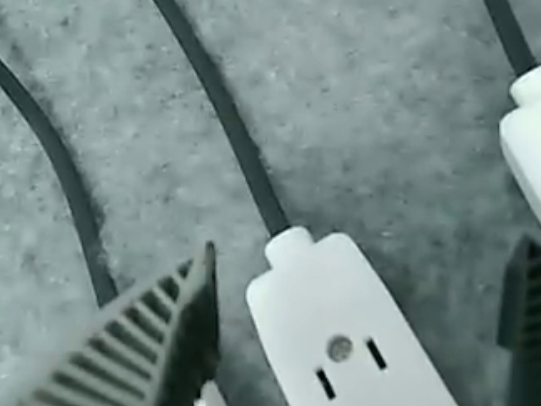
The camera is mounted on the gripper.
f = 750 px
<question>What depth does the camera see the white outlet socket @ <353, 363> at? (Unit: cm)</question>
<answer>The camera is 15.9 cm from the white outlet socket @ <353, 363>.</answer>
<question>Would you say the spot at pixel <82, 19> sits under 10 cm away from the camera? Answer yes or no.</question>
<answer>no</answer>
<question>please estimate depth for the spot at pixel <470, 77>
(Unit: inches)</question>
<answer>About 7.6 in.</answer>
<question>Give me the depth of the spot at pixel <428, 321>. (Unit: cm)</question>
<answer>Its depth is about 17.7 cm.</answer>
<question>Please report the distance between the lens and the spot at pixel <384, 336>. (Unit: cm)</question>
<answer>Depth: 16.0 cm.</answer>
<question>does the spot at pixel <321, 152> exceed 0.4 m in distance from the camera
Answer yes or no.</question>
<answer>no</answer>
